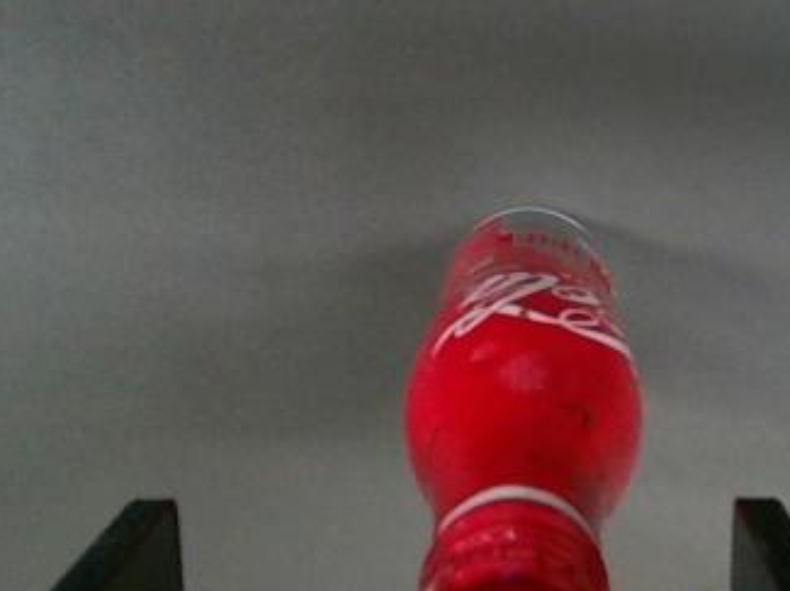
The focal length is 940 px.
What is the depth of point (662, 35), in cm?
29.4
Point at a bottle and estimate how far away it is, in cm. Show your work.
Position in the image: (523, 395)
Edges: (414, 469), (633, 469)
Size in the image = 633 - 414 = 219 px
Physical size ≈ 4.1 cm
Depth = focal length * physical size / size in the image = 940 * 4.1 / 219 = 17.6 cm
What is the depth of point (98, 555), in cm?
12.0
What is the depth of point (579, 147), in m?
0.301
